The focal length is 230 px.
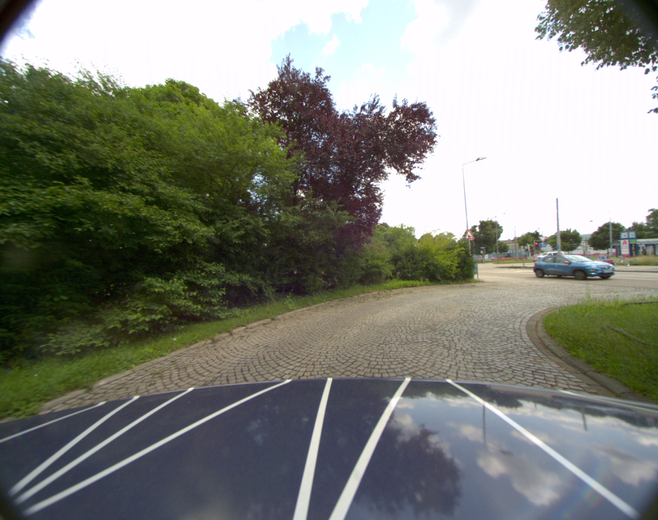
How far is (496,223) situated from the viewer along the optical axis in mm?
61898

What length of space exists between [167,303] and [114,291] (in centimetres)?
111

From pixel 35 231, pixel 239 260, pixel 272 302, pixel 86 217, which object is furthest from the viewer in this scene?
pixel 272 302

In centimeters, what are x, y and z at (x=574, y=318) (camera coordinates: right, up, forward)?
(668, -153, 633)

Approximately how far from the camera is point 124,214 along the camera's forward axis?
370 cm

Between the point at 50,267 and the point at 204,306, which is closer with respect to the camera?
the point at 50,267

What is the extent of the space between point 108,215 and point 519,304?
1258 cm

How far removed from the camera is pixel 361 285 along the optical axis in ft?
45.8

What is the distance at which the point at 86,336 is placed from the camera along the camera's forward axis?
4.09m

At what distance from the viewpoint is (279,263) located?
30.2 ft

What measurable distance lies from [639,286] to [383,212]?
13666 millimetres

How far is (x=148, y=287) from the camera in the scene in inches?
193

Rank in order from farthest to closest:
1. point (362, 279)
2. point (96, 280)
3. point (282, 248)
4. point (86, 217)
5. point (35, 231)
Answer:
point (362, 279)
point (282, 248)
point (96, 280)
point (86, 217)
point (35, 231)

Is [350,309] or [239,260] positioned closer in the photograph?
[239,260]

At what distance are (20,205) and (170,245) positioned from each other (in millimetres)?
1831

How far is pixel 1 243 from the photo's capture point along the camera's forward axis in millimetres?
2853

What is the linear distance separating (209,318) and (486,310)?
9.24 metres

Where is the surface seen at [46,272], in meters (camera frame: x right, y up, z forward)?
(-4.59, -0.16, 3.74)

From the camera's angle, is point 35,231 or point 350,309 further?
point 350,309

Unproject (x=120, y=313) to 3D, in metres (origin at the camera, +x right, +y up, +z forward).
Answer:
(-4.53, -1.11, 4.98)

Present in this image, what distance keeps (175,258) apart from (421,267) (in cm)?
1332

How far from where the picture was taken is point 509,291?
1264cm

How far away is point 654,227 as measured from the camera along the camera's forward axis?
63.3 meters
